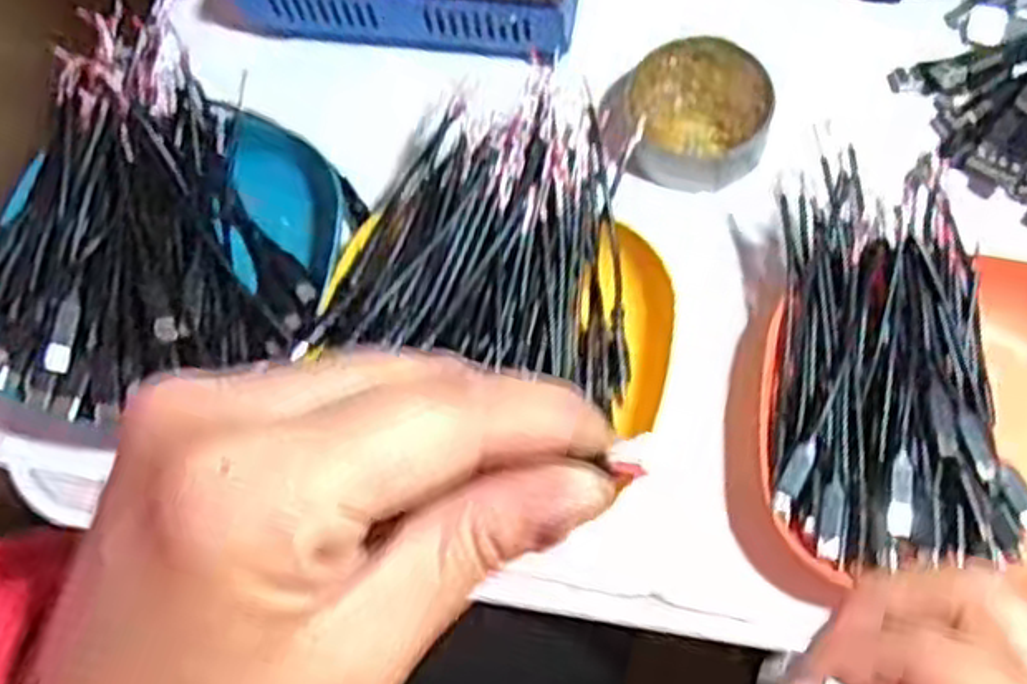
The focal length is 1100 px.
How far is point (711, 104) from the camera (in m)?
0.471
